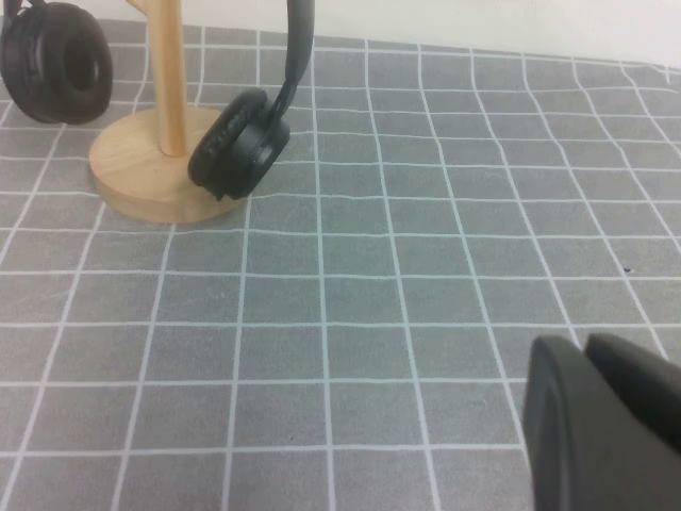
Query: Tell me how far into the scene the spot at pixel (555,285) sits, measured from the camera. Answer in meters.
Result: 0.410m.
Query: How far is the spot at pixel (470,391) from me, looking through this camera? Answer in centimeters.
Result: 34.6cm.
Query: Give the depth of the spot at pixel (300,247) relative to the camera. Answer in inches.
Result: 16.5in.
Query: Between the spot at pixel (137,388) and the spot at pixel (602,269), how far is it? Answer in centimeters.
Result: 29.9cm.
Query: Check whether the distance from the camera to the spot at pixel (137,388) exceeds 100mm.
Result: Yes.
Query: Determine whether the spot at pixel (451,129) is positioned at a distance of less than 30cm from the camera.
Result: No.
